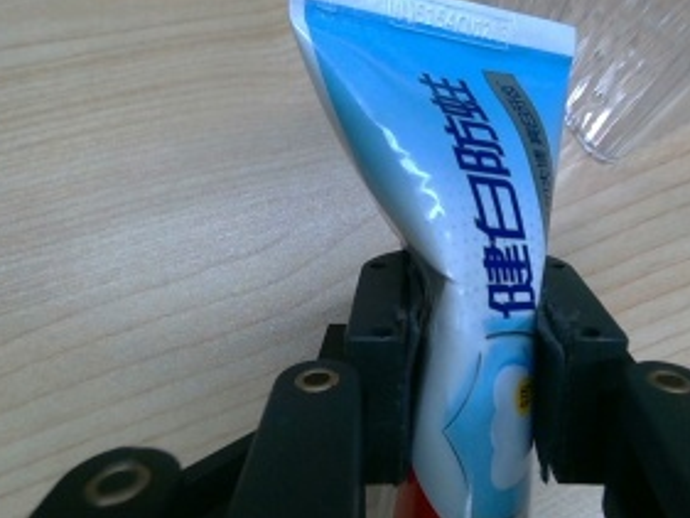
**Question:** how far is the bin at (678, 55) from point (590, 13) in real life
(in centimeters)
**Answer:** 2.8 cm.

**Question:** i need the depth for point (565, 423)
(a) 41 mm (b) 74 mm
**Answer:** b

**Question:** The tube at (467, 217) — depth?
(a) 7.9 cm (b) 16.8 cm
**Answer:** a

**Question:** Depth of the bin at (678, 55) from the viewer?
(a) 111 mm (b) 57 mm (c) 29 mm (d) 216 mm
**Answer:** a

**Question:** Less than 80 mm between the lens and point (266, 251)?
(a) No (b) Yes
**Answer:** a

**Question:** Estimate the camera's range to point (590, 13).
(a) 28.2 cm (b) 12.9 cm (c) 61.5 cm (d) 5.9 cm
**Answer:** b

